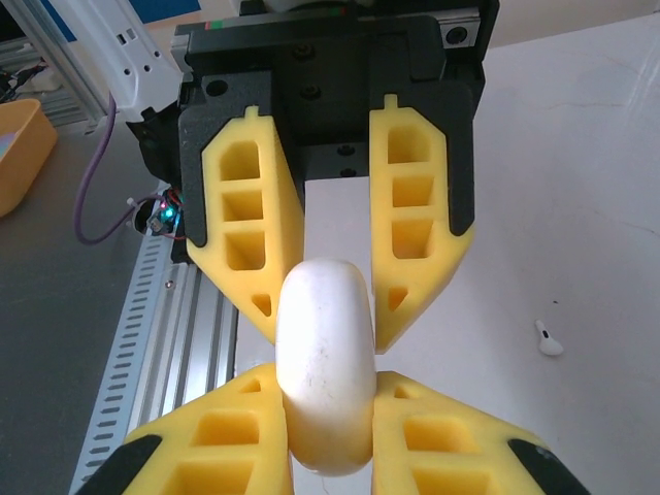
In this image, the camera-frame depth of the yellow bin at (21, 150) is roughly 604mm.
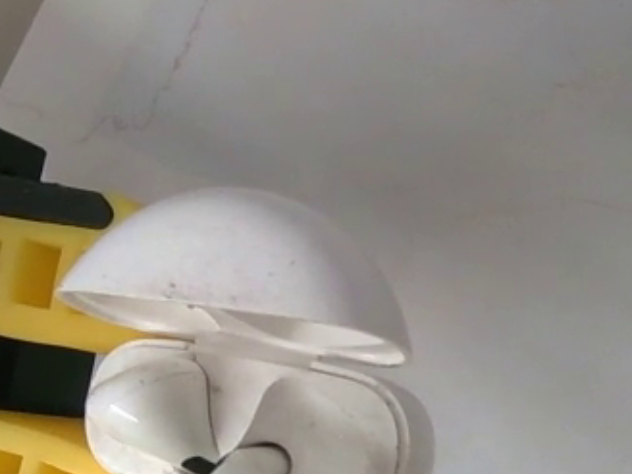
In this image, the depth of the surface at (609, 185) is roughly 266mm.
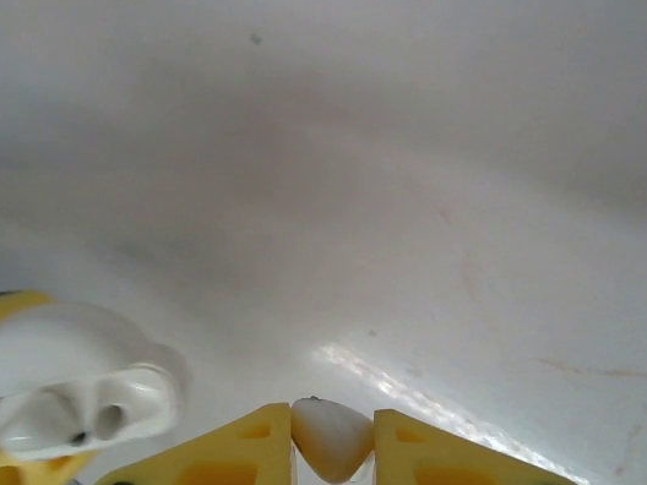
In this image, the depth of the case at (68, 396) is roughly 114mm.
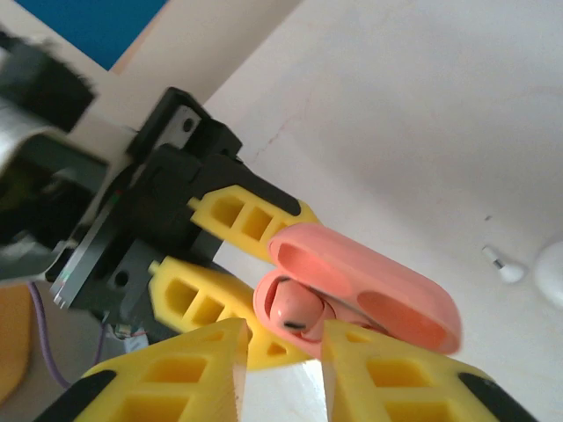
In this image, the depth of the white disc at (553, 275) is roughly 229mm.
